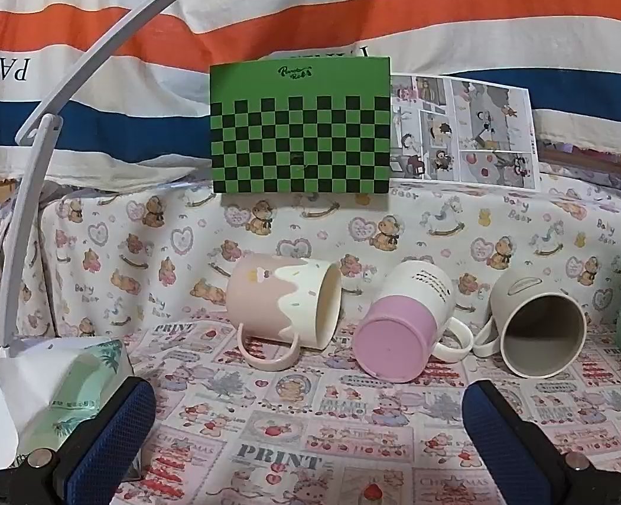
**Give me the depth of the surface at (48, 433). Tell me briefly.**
5.3 in.

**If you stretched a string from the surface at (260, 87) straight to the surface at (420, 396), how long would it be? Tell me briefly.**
~12.0 in

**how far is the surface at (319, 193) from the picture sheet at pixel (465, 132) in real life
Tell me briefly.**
Around 9.0 in.

